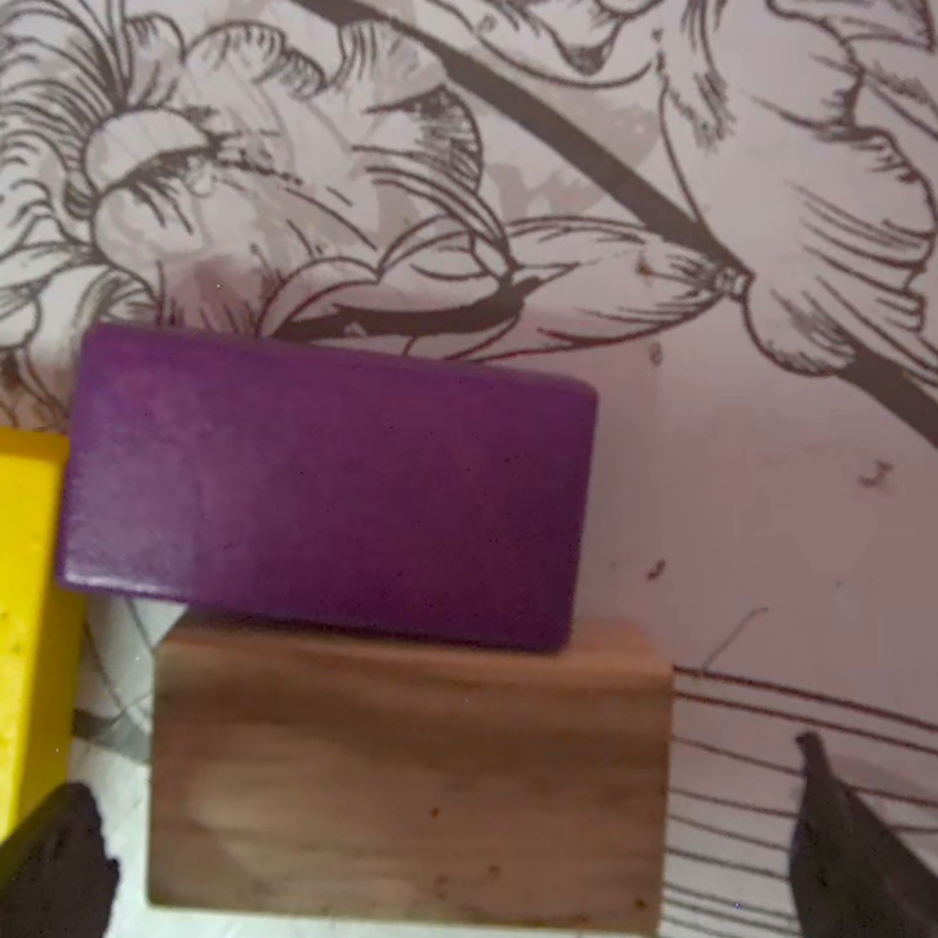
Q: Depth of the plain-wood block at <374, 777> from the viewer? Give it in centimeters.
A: 10 cm
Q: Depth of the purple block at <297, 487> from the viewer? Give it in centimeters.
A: 10 cm
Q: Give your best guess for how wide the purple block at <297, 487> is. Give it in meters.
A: 0.03 m
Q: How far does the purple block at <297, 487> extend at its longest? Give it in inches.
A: 2 in
